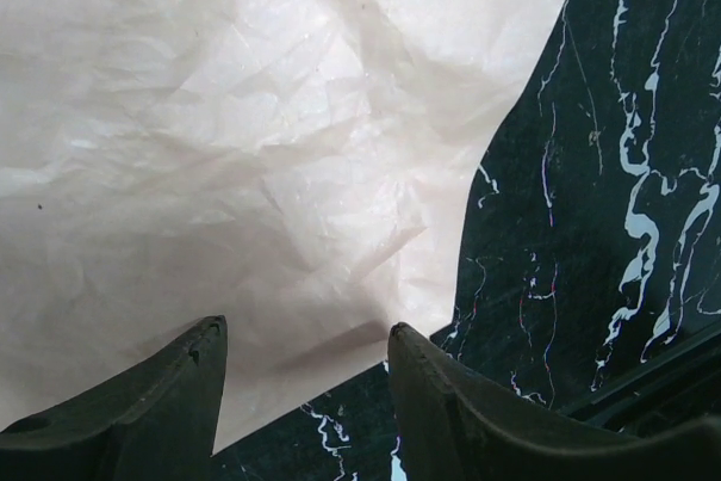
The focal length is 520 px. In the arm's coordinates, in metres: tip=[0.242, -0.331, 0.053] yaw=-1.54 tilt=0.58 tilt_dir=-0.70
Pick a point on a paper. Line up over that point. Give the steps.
Paper: at (130, 156)
Spot straight below the gripper: (280, 300)
Offset right in the image ≈ -0.039 m
Offset up in the image ≈ 0.049 m
Image right, in the arm's axes = (cos(yaw), sin(yaw)) = (cos(-1.54), sin(-1.54)) = (0.031, -1.000)
Image up, in the arm's axes = (-sin(yaw), cos(yaw)) = (1.000, 0.031)
Move = offset right · image right + offset up · image up = -0.039 · (0.031, -1.000) + 0.049 · (1.000, 0.031) = (0.048, 0.041) m
New position = tip + move = (0.242, -0.331) + (0.048, 0.041) = (0.290, -0.290) m
Length of the move = √(0.048² + 0.041²) = 0.063 m
Lined up to begin with (within 0.02 m)? 0.063 ≥ 0.02, so no
